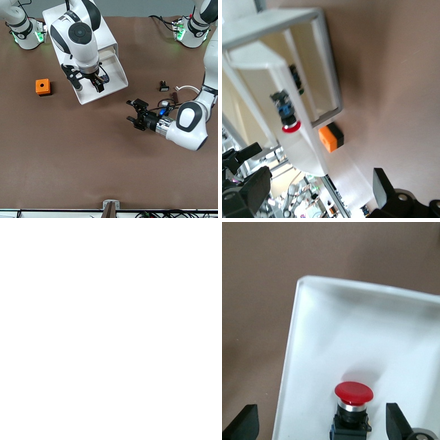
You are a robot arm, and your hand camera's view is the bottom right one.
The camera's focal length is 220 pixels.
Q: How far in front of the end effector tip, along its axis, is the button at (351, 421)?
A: 3.5 centimeters
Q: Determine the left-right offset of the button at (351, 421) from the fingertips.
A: 2.6 centimeters right
